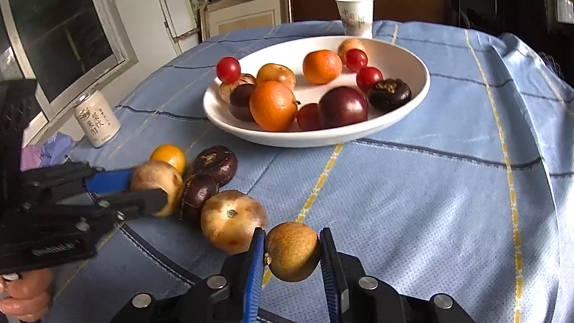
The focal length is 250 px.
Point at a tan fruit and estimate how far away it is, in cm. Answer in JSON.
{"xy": [233, 220], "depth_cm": 14.9}
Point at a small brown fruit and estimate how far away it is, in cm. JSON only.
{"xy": [291, 252], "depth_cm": 10.5}
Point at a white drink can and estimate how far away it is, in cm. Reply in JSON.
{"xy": [97, 121], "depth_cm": 30.8}
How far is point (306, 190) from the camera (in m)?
0.19
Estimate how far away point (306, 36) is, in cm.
48.2
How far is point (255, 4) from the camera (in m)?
1.17
